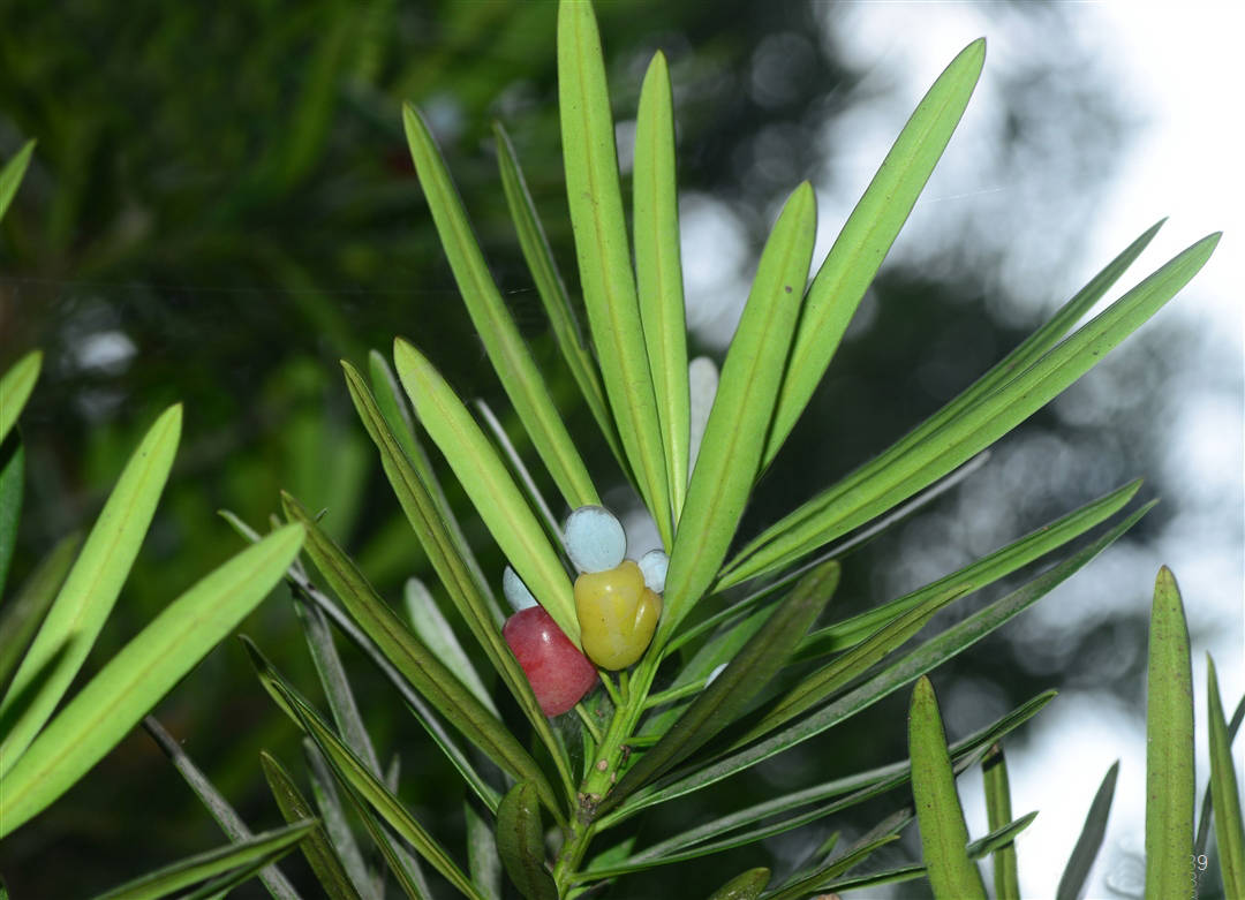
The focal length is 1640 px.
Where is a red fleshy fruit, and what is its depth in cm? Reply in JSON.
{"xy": [548, 660], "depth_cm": 21.5}
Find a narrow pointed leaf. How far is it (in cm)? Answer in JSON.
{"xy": [885, 678], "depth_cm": 20.6}
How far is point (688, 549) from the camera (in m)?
0.19
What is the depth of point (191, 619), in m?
0.17
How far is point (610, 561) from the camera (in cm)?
20.8
